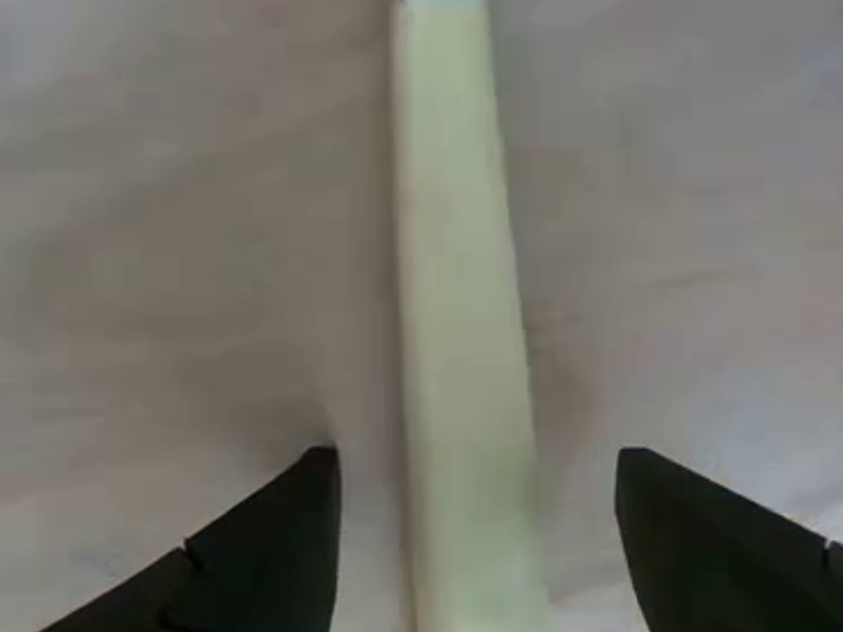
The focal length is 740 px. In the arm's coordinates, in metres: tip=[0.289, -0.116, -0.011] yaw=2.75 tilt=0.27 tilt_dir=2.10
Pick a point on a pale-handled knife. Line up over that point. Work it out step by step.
Pale-handled knife: at (466, 454)
Going straight down, the gripper lands at: (473, 475)
Error right in the picture ≈ -0.002 m
Error up in the picture ≈ 0.007 m
Picture right, in the arm's axes = (cos(yaw), sin(yaw)) = (cos(2.75), sin(2.75)) = (-0.924, 0.382)
Picture up, in the arm's axes = (-sin(yaw), cos(yaw)) = (-0.382, -0.924)
Move = error right * picture right + error up * picture up = -0.002 * (-0.924, 0.382) + 0.007 * (-0.382, -0.924) = (-0.001, -0.007) m
New position = tip + move = (0.289, -0.116) + (-0.001, -0.007) = (0.288, -0.123) m
Distance to move = sqrt((-0.001)^2 + (-0.007)^2) = 0.007 m
Lined up already (within 0.02 m)? 0.007 < 0.02, so yes
